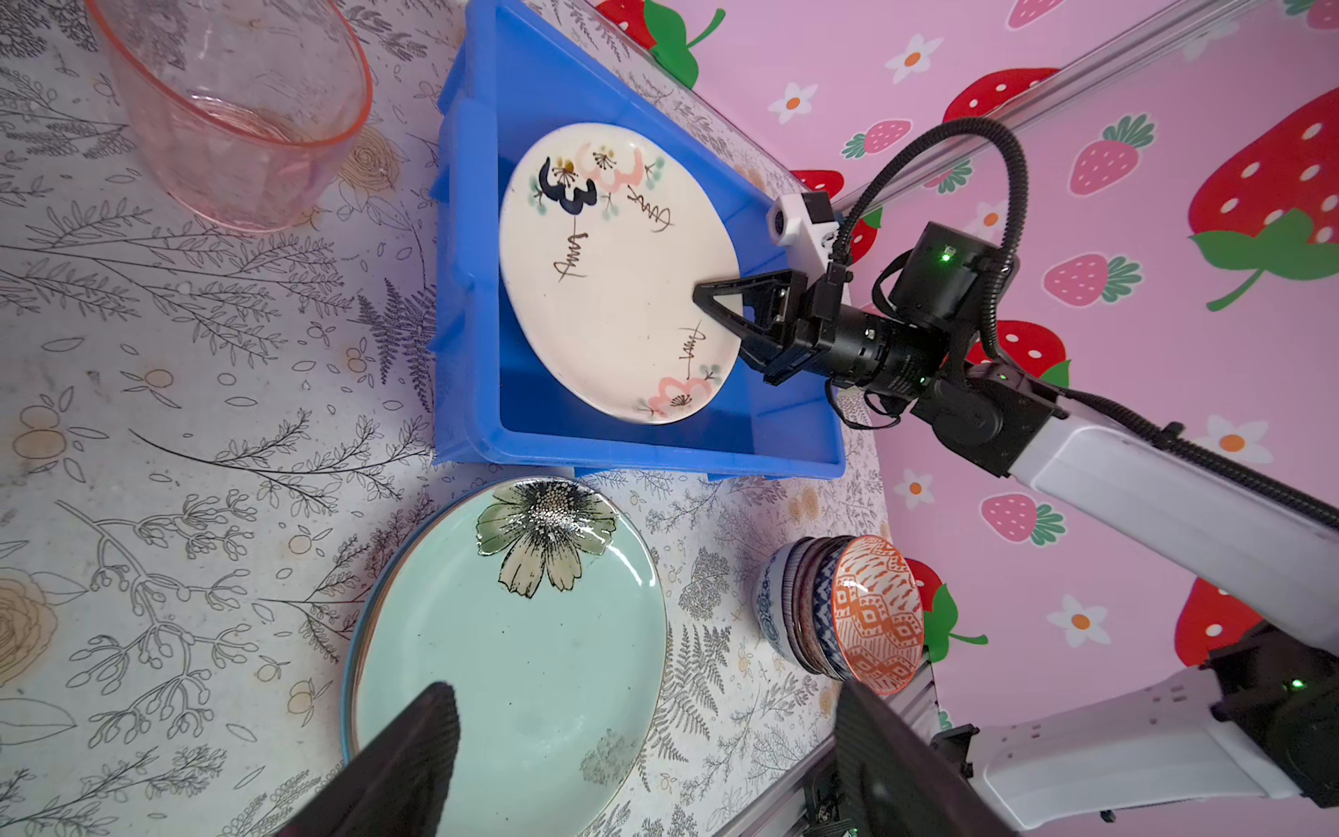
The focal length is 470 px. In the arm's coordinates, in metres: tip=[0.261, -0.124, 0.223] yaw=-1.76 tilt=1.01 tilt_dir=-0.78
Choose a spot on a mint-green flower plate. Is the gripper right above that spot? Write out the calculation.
Mint-green flower plate: pixel (518, 600)
Going straight down, the gripper lands at: (386, 648)
Offset right in the image ≈ 0.075 m
Offset up in the image ≈ 0.021 m
Image right, in the arm's axes = (cos(yaw), sin(yaw)) = (cos(-1.76), sin(-1.76)) = (-0.188, -0.982)
Image up, in the arm's axes = (-sin(yaw), cos(yaw)) = (0.982, -0.188)
Move = offset right * image right + offset up * image up = 0.075 * (-0.188, -0.982) + 0.021 * (0.982, -0.188) = (0.007, -0.078) m
Goal = tip + move = (0.261, -0.124) + (0.007, -0.078) = (0.268, -0.202) m
Length of the move = sqrt(0.007^2 + (-0.078)^2) = 0.078 m
Lined up (within 0.02 m)? 0.078 >= 0.02, so no
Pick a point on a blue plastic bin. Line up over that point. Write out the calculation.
Blue plastic bin: pixel (527, 85)
Going straight down, the gripper lands at: (386, 648)
Offset right in the image ≈ 0.023 m
Offset up in the image ≈ 0.320 m
Image right, in the arm's axes = (cos(yaw), sin(yaw)) = (cos(-1.76), sin(-1.76)) = (-0.188, -0.982)
Image up, in the arm's axes = (-sin(yaw), cos(yaw)) = (0.982, -0.188)
Move = offset right * image right + offset up * image up = 0.023 * (-0.188, -0.982) + 0.320 * (0.982, -0.188) = (0.310, -0.083) m
Goal = tip + move = (0.261, -0.124) + (0.310, -0.083) = (0.571, -0.207) m
Length of the move = sqrt(0.310^2 + (-0.083)^2) = 0.321 m
Lined up before the move (within 0.02 m)? 0.321 >= 0.02, so no
